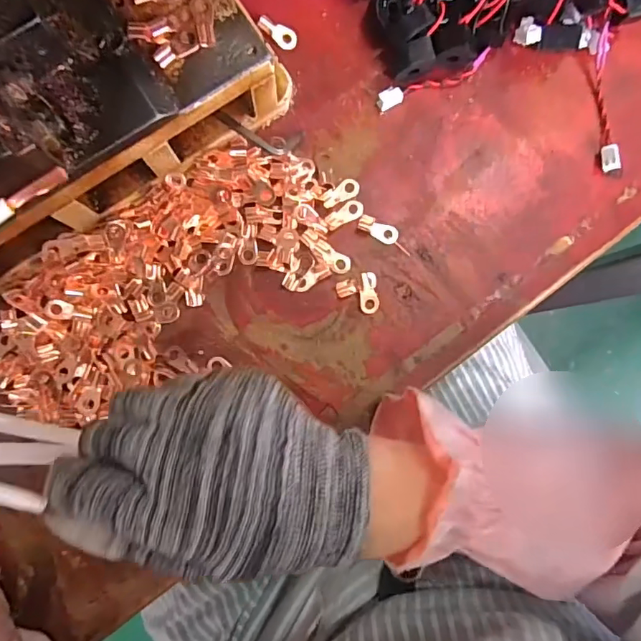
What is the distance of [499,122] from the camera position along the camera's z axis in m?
0.319

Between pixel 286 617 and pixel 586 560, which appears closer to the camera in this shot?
pixel 586 560

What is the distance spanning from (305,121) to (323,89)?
0.025 meters

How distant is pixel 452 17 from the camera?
1.033ft

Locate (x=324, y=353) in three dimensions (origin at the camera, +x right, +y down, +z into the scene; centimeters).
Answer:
(0.2, 2.1, 30.7)

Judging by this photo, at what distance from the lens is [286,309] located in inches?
12.09

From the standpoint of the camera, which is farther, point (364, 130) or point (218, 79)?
point (364, 130)

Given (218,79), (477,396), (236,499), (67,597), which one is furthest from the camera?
(477,396)

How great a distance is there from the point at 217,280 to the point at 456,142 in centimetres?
17.5

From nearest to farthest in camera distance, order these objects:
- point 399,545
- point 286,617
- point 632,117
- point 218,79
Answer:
point 399,545 → point 218,79 → point 632,117 → point 286,617

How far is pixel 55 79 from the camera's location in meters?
0.236

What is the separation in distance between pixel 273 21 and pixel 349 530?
0.299m

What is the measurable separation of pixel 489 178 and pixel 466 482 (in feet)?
0.638

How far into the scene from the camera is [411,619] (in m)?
0.295

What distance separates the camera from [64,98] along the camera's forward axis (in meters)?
0.238

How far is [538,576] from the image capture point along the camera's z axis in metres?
0.230

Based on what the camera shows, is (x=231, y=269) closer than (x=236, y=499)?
No

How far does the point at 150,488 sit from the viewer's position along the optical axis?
0.170m

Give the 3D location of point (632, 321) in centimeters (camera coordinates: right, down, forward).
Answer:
(62.1, 0.2, 99.1)

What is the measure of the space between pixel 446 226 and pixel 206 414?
0.663 ft

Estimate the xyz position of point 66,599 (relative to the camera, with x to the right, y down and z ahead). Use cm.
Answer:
(-14.9, 16.4, 29.2)

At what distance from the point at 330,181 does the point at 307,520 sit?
20.0 centimetres

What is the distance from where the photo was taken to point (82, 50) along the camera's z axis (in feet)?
0.784
